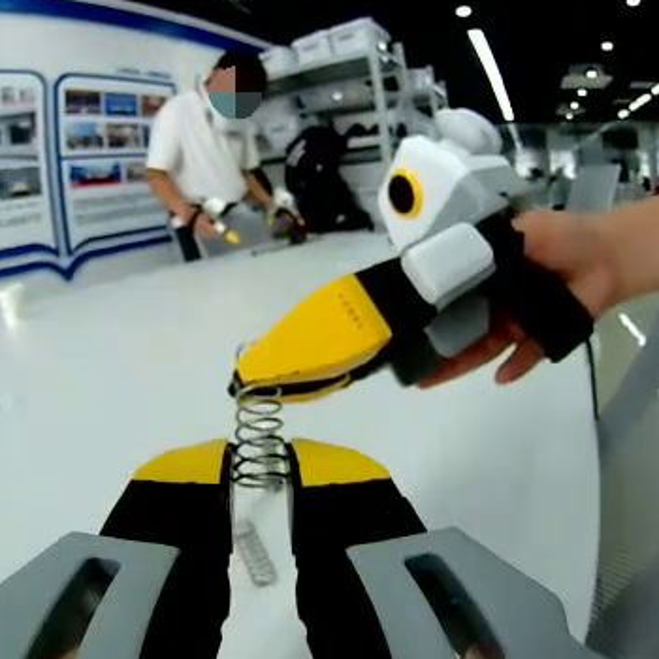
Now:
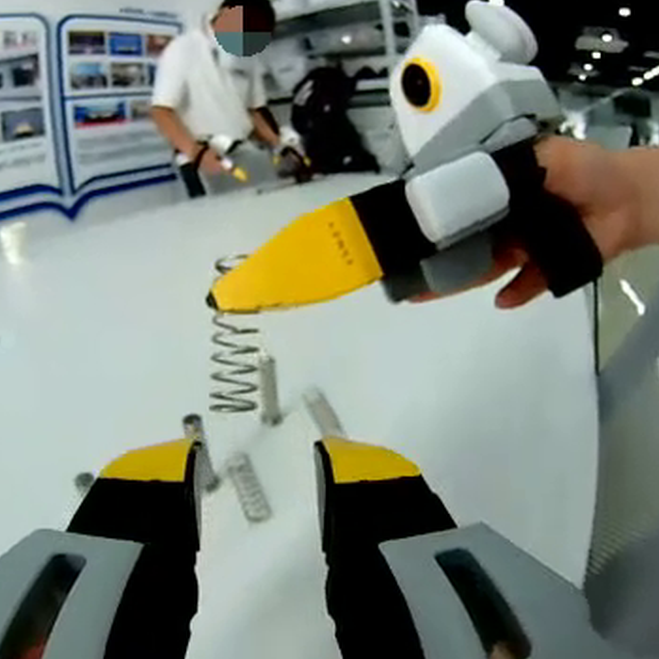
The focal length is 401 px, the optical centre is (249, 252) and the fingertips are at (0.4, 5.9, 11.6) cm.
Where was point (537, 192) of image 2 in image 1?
[519, 258]
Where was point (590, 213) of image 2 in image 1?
[572, 277]
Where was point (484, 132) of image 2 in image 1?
[464, 213]
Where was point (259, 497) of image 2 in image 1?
[266, 562]
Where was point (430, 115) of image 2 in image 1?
[415, 220]
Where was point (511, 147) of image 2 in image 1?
[489, 218]
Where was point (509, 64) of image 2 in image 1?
[479, 157]
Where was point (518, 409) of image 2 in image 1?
[518, 460]
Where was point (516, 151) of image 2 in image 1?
[495, 221]
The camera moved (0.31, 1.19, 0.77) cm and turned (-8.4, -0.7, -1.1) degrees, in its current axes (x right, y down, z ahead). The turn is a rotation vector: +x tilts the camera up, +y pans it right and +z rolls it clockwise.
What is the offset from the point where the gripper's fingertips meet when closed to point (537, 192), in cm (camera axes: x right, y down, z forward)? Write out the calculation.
Same point in image 1: (519, 258)
Lens distortion: too large to triangulate
Estimated depth ≈ 14.2 cm
Right of the camera ≈ 12.7 cm
Down from the camera ≈ -2.6 cm
From the fingertips = (right, down, depth) - fingertips = (12.7, -2.6, 14.2) - (0.4, 5.9, 11.6) = (12.3, -8.5, 2.6) cm
Between the fingers? no
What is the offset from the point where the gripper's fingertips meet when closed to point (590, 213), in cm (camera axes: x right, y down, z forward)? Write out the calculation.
Same point in image 1: (572, 277)
Lens distortion: too large to triangulate
Estimated depth ≈ 13.5 cm
Right of the camera ≈ 15.8 cm
Down from the camera ≈ -1.8 cm
From the fingertips = (right, down, depth) - fingertips = (15.8, -1.8, 13.5) - (0.4, 5.9, 11.6) = (15.4, -7.7, 1.9) cm
Between the fingers? no
